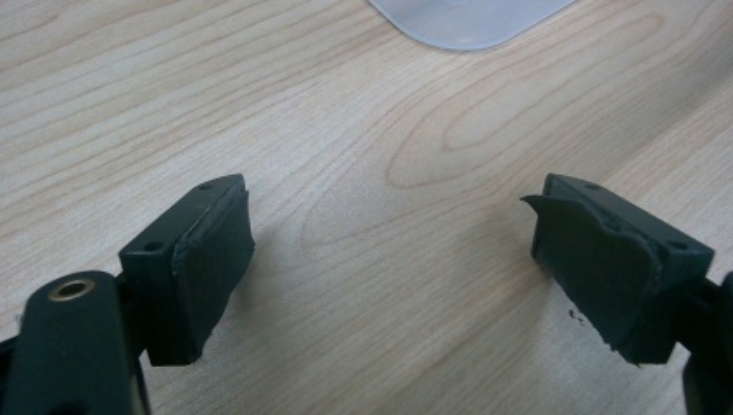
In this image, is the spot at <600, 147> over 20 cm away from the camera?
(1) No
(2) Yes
(1) No
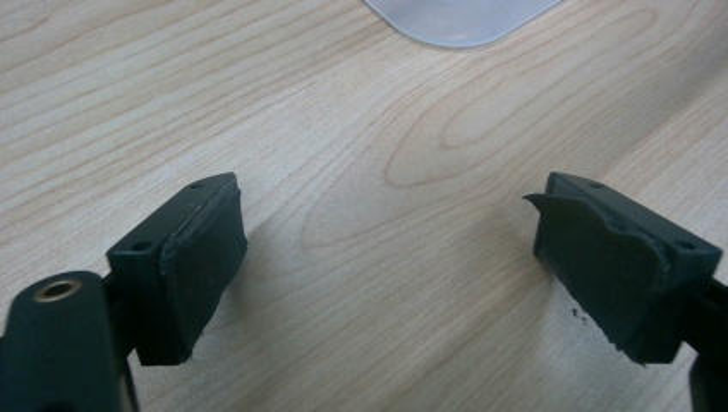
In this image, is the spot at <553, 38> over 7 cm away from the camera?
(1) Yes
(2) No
(1) Yes
